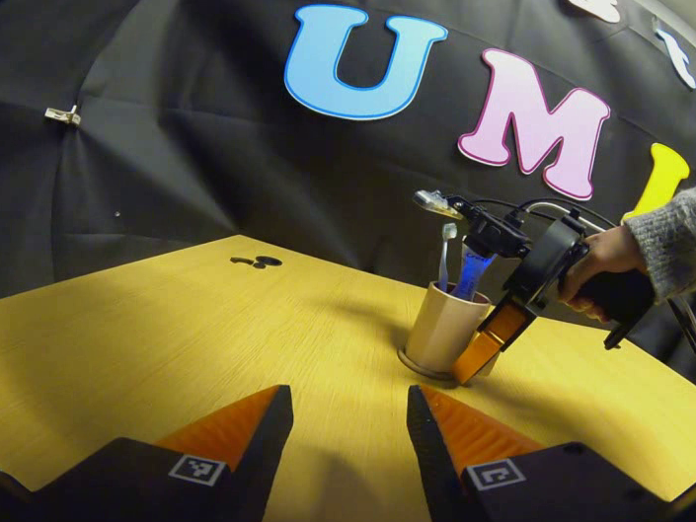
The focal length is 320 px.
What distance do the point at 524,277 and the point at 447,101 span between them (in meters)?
0.485

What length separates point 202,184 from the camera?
2.167ft

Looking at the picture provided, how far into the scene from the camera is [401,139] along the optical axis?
590 mm

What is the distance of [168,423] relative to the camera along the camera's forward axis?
0.172m

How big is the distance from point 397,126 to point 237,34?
455mm

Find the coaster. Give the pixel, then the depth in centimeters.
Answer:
(417, 368), 35.2 centimeters

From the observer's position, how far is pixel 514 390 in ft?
1.112

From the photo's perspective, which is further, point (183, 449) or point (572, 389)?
point (572, 389)

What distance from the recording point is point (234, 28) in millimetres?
502

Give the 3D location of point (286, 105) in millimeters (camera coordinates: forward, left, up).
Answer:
(579, 130, 369)

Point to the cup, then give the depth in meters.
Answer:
(443, 328), 0.336 meters

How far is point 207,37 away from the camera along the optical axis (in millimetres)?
504

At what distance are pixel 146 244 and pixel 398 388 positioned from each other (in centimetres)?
67.2

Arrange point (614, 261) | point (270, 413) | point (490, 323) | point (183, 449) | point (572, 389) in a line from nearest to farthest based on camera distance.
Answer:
point (183, 449) < point (270, 413) < point (614, 261) < point (490, 323) < point (572, 389)

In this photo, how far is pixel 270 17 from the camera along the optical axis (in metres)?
0.491

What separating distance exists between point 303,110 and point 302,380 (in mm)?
569

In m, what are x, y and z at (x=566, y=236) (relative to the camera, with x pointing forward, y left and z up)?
(0.238, -0.198, 0.024)

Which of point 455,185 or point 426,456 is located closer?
point 426,456

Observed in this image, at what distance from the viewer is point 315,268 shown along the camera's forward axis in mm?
668

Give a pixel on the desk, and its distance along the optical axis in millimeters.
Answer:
(140, 350), 239 millimeters
